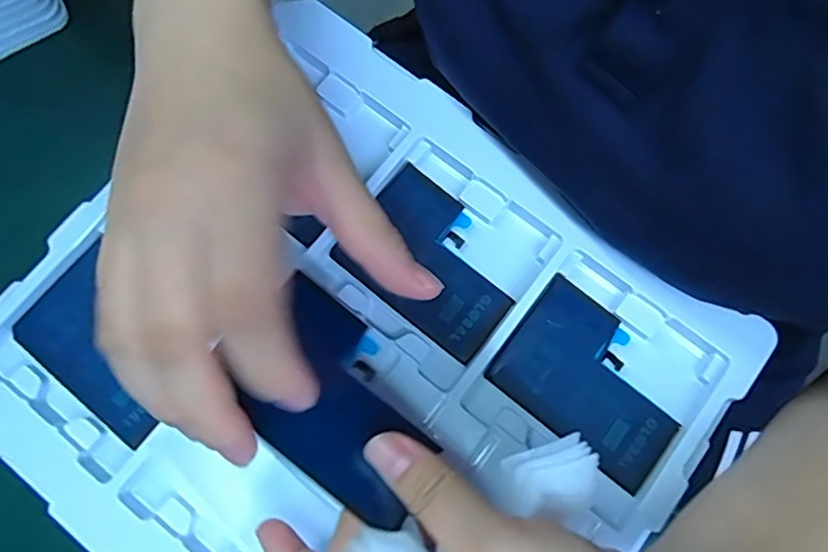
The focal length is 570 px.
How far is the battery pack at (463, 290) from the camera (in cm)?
29.9
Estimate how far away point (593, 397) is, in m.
0.283
